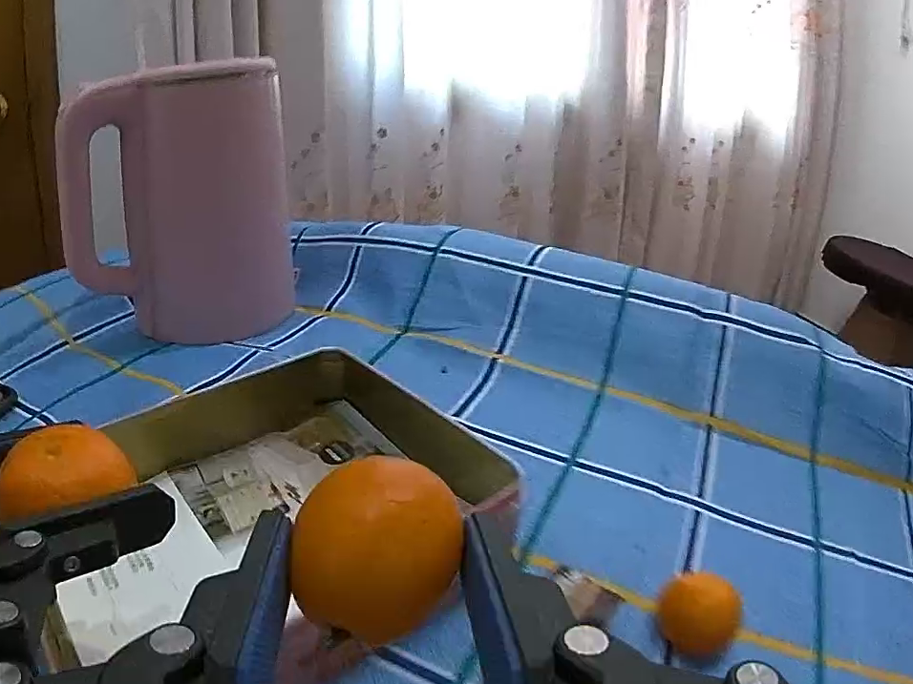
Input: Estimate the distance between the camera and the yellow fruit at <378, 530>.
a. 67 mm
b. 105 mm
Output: b. 105 mm
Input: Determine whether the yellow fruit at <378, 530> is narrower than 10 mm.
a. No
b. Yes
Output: a. No
